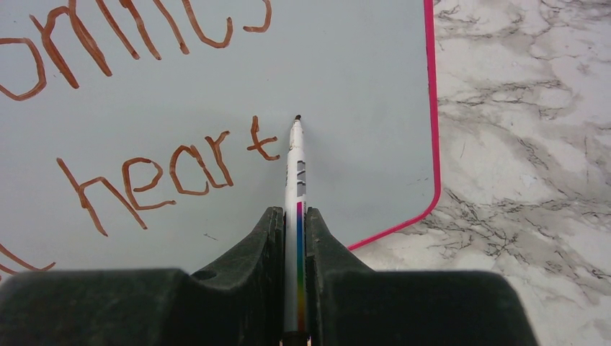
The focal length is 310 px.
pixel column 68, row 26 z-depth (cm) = 13.9
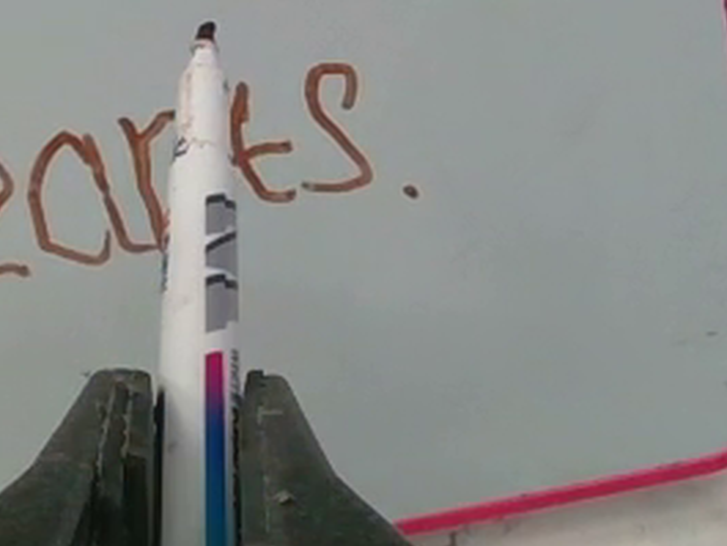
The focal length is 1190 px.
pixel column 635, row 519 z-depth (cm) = 36.9
